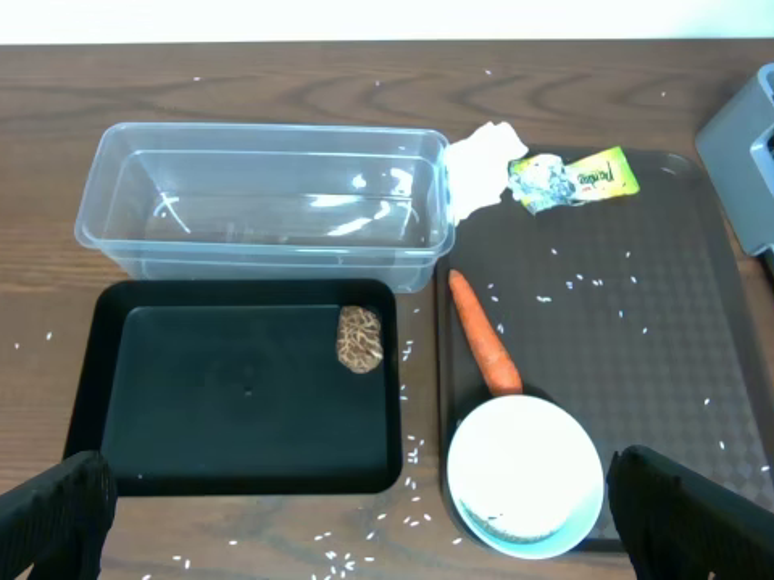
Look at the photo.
In the photo, the tray seen at 224,410 is found to the left of the gripper.
